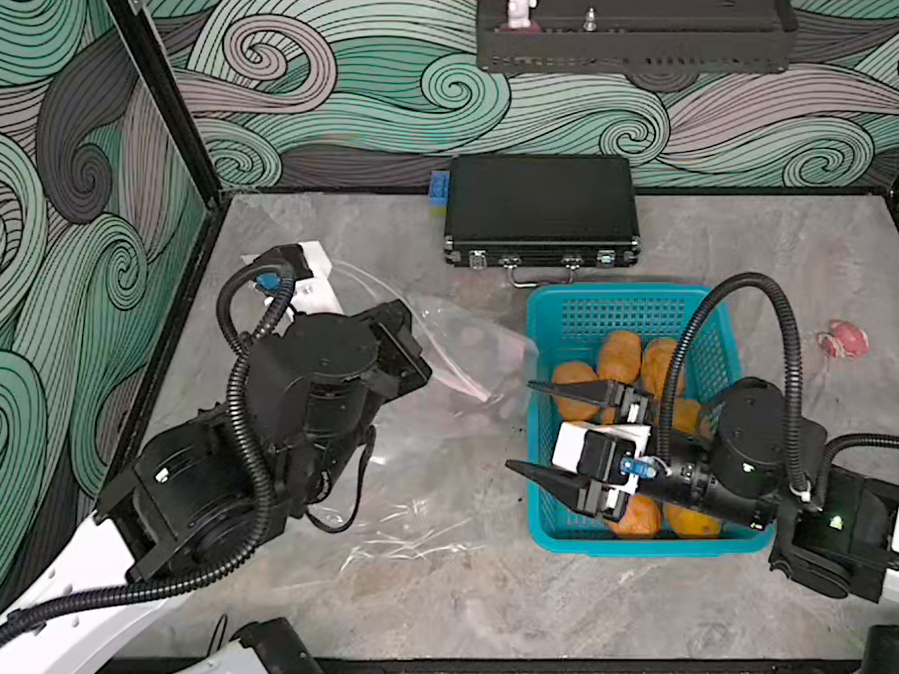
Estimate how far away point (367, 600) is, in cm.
82.2
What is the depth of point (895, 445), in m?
0.558
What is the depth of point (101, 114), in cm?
96.5
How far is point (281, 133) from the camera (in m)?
1.193
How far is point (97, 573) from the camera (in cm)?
41.5
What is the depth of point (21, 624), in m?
0.397
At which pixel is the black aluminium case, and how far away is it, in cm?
(489, 197), 116.6 cm
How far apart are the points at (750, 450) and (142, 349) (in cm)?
92.2
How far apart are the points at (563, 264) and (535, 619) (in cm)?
48.9
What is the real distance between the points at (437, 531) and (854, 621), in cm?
47.9
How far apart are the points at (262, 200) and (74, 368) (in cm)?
41.3
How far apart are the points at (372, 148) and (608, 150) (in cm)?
40.0
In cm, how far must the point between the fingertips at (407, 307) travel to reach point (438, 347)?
5.2
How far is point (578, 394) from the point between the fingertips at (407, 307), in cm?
17.3
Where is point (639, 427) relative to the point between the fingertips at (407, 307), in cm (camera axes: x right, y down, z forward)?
19.2, 8.6, -8.5
